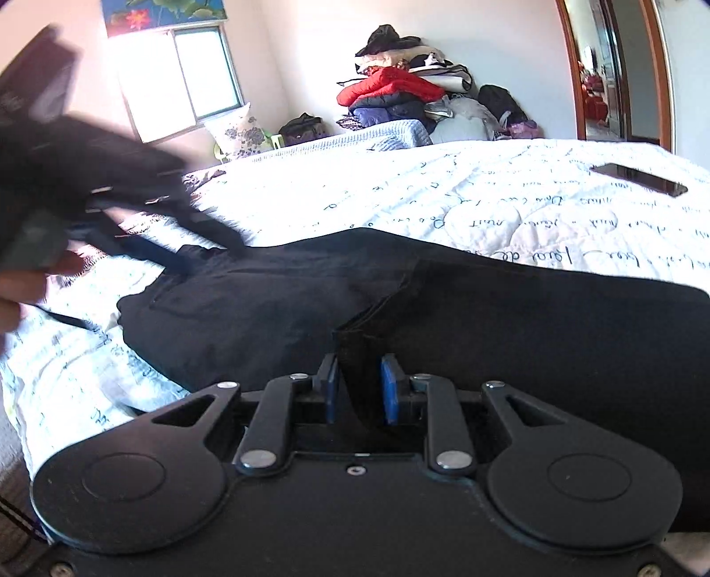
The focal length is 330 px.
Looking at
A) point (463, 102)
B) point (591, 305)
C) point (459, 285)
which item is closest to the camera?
point (591, 305)

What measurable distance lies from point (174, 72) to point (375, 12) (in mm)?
1705

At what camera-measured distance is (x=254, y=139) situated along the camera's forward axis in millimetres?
2394

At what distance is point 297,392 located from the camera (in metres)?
0.091

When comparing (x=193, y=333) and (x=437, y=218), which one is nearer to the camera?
(x=193, y=333)

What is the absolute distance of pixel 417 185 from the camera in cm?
47.7

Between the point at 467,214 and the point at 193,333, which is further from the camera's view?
the point at 467,214

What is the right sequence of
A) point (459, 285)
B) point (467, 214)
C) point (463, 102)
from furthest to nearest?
1. point (463, 102)
2. point (467, 214)
3. point (459, 285)

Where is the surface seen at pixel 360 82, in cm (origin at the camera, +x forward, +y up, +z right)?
(191.2, 136.9, 1.7)

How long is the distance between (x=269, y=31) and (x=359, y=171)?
3174 millimetres

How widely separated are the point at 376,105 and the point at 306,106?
139.2cm

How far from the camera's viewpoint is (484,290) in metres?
0.182

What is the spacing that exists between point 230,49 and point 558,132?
2.911 meters

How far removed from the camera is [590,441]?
52 mm

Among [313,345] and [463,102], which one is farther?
[463,102]

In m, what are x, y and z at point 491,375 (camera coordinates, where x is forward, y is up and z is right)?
(0.139, -0.040, 0.061)

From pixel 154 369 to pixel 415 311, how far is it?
21.6 centimetres

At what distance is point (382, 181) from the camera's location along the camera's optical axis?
0.537 meters

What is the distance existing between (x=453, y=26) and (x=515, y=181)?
235.5 centimetres

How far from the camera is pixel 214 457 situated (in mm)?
53

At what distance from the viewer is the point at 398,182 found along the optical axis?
51.3 centimetres

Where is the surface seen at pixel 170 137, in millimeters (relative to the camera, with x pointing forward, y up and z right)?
(2061, 1152, -1443)

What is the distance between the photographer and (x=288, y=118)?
299.7cm
